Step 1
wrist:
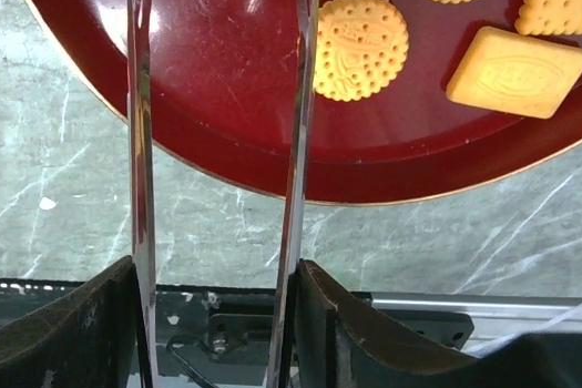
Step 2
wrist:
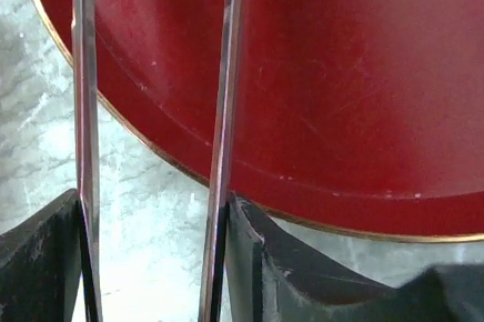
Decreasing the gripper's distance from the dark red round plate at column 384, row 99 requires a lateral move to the right.
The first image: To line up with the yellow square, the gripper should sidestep right.
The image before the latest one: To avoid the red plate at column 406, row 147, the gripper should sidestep left.
